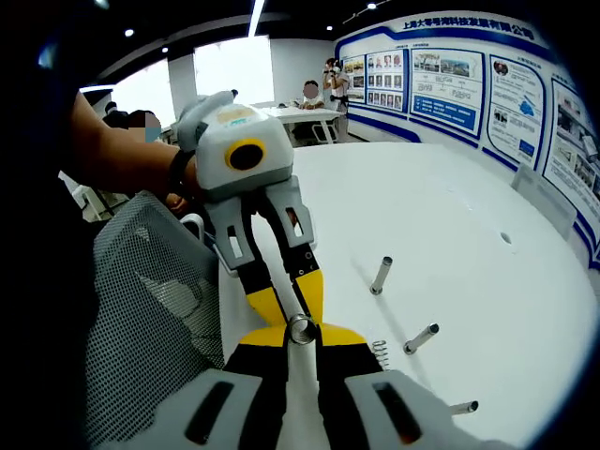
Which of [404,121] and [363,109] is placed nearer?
[404,121]

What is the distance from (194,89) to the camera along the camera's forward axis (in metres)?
2.82

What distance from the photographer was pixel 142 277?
0.16 m

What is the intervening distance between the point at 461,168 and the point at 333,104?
2038 mm

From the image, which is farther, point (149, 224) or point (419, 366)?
point (149, 224)

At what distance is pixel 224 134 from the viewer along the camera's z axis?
10.3 cm

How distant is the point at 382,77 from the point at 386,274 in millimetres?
3486

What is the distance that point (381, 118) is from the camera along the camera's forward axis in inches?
108.34

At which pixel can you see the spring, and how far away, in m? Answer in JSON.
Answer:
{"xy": [300, 328], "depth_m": 0.128}

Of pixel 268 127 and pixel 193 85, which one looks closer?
pixel 268 127

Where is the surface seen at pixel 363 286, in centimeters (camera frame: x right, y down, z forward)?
(7.7, 7.0, 24.2)

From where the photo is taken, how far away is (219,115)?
0.362 feet

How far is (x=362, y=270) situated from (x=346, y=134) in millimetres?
2570

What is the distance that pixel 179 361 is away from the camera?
14.4 centimetres

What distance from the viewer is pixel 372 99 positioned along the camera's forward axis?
2.75 metres

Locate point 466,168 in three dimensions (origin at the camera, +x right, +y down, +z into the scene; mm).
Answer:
(709, -278, 612)

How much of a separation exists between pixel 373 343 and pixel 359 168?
479 millimetres

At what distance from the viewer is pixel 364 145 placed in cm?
73.5
